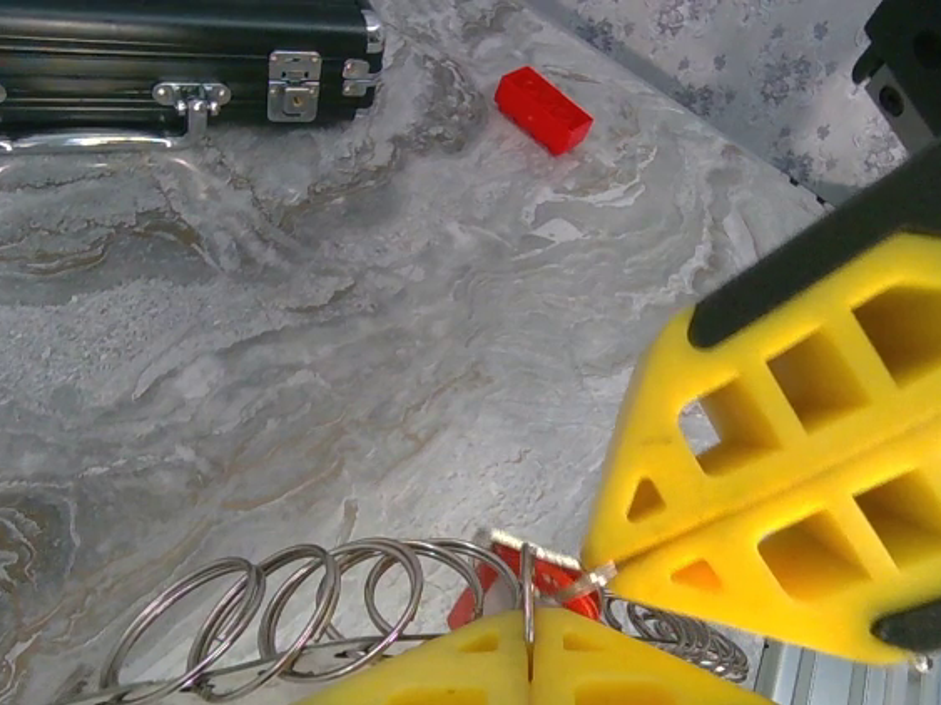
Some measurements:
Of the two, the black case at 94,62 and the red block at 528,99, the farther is the red block.
